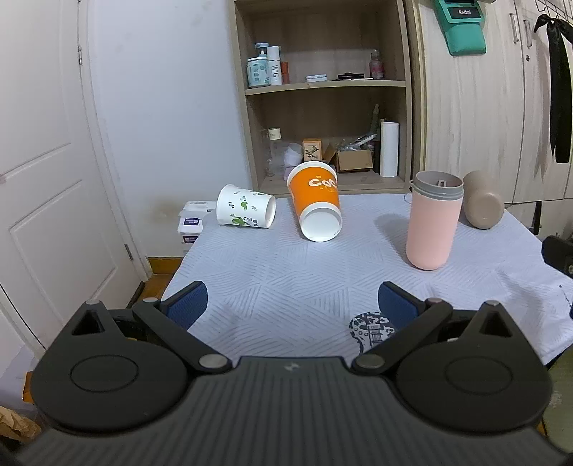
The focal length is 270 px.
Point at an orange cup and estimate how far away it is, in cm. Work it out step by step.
Pixel: (317, 200)
Edge pixels: (293, 204), (339, 198)
Apparent size = √((339 − 293)² + (204 − 198)²) = 46 px
Physical size ≈ 6.8 cm
Depth = focal length × physical size ÷ apparent size = 270 × 6.8 ÷ 46 = 39.9 cm
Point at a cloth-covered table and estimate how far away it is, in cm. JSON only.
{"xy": [287, 272], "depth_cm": 32.8}
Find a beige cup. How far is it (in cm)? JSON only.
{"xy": [482, 204], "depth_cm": 34.1}
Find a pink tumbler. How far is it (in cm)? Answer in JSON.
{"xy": [433, 220], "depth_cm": 26.4}
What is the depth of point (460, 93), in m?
0.56
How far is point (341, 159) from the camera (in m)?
0.85
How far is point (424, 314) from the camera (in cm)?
8.2
